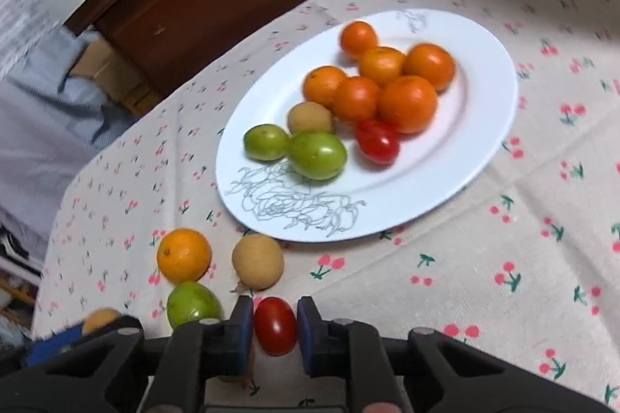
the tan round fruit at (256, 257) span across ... 25 millimetres
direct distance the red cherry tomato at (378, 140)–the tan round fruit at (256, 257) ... 84 millimetres
